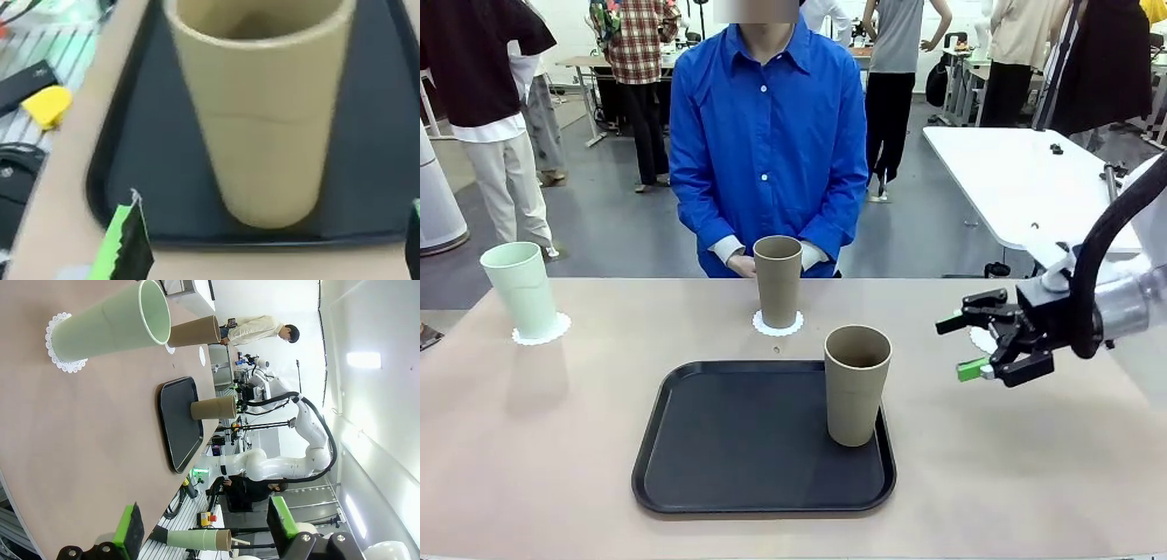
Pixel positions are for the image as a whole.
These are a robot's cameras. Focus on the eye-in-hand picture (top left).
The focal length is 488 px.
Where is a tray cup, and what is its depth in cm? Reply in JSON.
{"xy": [262, 81], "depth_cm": 20.7}
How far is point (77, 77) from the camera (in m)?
0.656
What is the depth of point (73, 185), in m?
0.337
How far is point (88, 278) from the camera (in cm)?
10.2
